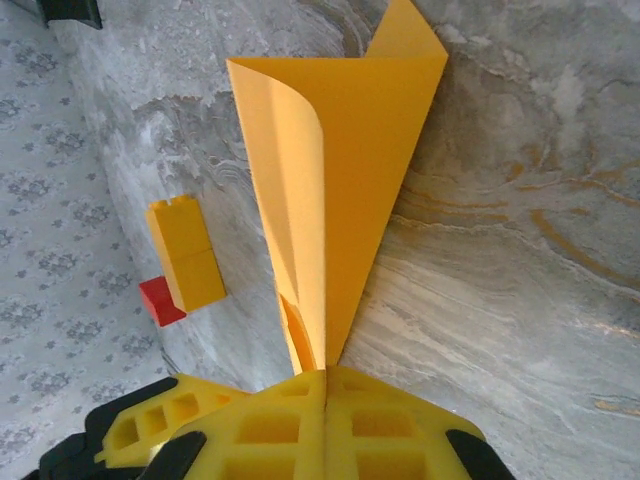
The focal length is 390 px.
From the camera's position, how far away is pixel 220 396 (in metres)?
0.166

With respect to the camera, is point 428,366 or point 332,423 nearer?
point 332,423

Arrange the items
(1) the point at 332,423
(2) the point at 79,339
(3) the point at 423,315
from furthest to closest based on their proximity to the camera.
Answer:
(2) the point at 79,339 → (3) the point at 423,315 → (1) the point at 332,423

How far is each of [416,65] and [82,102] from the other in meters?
0.580

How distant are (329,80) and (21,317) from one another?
0.665 metres

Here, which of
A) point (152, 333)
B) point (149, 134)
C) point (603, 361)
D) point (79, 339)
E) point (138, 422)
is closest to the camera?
point (603, 361)

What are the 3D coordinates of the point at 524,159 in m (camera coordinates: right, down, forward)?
(0.048, -0.019, 0.091)

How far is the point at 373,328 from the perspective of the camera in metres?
0.161

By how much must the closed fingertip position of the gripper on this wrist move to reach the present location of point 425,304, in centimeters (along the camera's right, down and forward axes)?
(3.4, -1.4, 3.9)

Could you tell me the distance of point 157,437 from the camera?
0.159 m

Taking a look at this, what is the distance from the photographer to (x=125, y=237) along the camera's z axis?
2.070 feet

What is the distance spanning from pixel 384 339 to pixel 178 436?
0.349 ft

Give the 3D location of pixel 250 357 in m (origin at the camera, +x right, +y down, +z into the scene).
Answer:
(-0.055, 0.090, 0.301)

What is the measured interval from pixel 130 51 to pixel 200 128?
0.124 metres

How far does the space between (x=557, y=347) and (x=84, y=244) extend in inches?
25.93

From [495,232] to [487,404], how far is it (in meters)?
0.059

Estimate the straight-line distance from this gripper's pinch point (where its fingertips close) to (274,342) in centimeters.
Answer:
16.4

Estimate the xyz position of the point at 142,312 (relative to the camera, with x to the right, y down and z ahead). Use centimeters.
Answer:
(-30.2, 12.2, 65.7)

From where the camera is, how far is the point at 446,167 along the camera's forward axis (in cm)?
10.9

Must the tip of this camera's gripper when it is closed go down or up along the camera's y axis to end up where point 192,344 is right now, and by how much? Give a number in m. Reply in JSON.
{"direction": "down", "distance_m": 0.086}

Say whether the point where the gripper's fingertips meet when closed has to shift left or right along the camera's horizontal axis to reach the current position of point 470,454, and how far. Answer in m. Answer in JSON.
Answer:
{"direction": "right", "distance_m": 0.020}

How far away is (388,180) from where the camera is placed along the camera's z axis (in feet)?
0.335

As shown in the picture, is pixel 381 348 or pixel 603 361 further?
pixel 381 348

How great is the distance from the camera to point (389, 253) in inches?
5.46

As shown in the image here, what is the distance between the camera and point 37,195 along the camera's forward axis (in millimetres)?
562

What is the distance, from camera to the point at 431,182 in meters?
0.114
